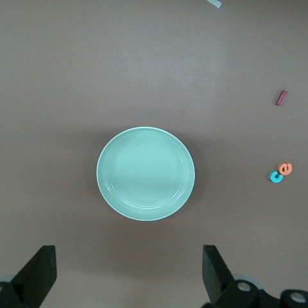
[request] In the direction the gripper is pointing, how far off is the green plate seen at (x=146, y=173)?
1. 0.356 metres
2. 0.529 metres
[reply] 1. 0.356 metres
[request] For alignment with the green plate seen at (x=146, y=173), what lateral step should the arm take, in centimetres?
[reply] right: 1.0 centimetres
